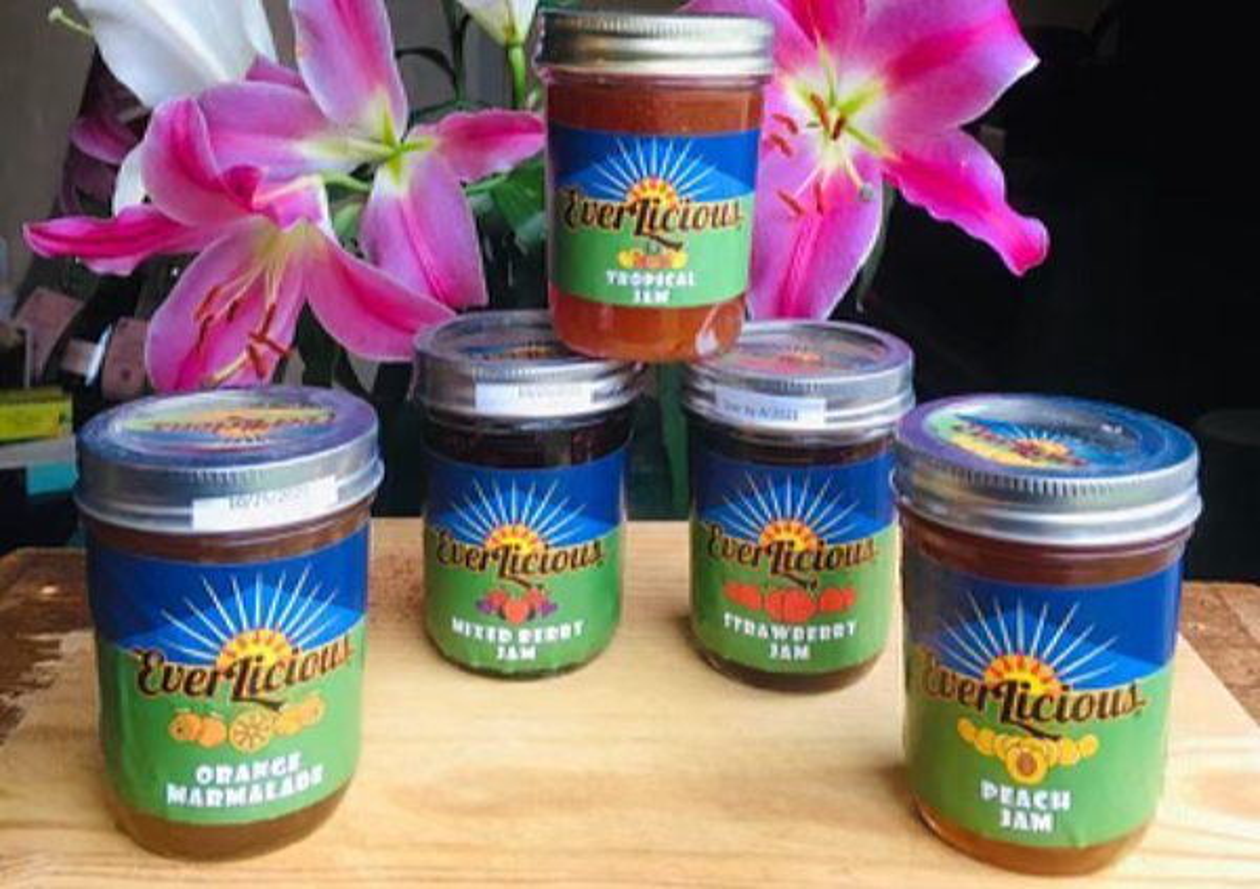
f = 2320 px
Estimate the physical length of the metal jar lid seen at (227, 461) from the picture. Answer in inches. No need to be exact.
I'd guess 3 inches.

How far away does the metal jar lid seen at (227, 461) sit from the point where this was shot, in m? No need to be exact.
0.55 metres or so.

